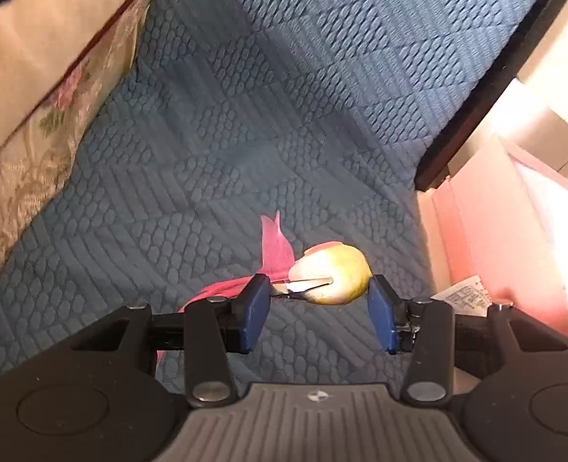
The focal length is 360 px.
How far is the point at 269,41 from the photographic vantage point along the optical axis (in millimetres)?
339

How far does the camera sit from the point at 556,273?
0.241m

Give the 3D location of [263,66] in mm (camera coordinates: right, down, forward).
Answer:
(-24, -173, 362)

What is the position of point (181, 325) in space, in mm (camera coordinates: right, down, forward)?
(-29, 27, 98)

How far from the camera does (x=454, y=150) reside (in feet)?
1.328

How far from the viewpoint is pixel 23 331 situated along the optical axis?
0.191 meters

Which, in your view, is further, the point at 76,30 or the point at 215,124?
the point at 215,124

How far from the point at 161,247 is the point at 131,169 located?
0.078 m

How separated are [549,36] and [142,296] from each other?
1.536ft

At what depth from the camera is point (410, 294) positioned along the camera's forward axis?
0.334 meters

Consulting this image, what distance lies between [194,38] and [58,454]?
1.239ft

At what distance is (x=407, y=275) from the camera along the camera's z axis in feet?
1.136

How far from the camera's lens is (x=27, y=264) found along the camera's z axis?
0.214 metres

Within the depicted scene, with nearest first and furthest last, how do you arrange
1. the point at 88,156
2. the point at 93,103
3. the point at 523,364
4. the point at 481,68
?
the point at 523,364, the point at 93,103, the point at 88,156, the point at 481,68

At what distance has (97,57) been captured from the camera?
24.6 cm

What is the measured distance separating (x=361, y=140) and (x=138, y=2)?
28.9cm

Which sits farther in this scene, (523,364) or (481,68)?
(481,68)

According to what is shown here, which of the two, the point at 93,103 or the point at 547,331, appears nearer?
the point at 547,331

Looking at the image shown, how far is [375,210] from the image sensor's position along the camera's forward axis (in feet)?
1.254

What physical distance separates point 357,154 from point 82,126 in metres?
0.299

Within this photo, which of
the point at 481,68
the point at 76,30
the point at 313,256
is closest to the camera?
the point at 313,256

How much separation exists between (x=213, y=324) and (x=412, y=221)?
0.338 meters

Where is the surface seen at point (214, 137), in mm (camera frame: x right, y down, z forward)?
(-70, -91, 352)
